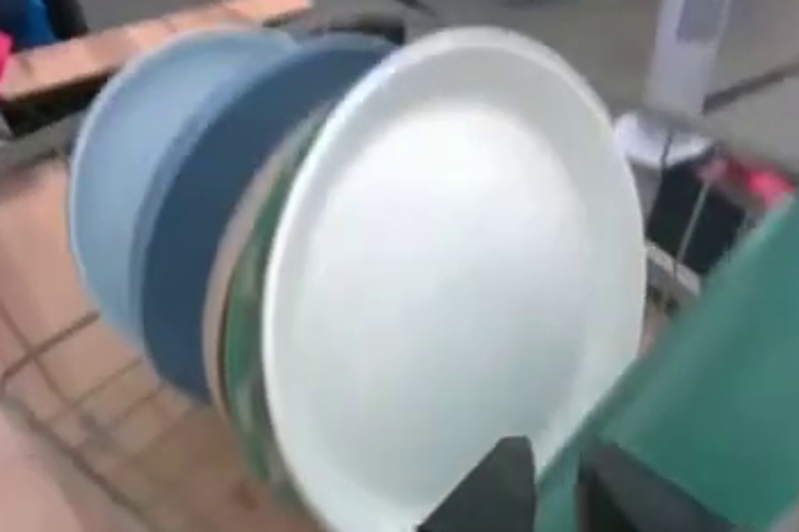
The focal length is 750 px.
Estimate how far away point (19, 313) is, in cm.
46.9
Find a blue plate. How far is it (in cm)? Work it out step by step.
Pixel: (252, 110)
Edges: (146, 351), (310, 40)
Span in the image = √((310 − 146)² + (351 − 40)²) = 352 px
Actual span ≈ 14.3 cm
Depth = focal length × actual span / span in the image = 750 × 14.3 / 352 = 30.5 cm
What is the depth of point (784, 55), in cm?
252.6
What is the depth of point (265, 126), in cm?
28.4
